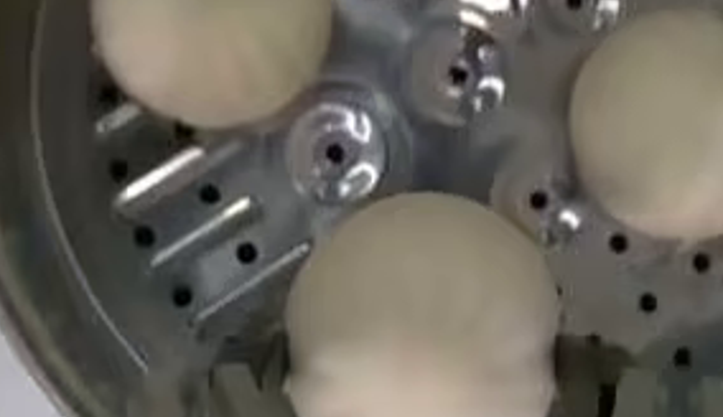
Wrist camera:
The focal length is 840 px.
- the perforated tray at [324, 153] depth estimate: 274 mm
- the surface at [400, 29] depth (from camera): 279 mm
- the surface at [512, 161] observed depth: 280 mm
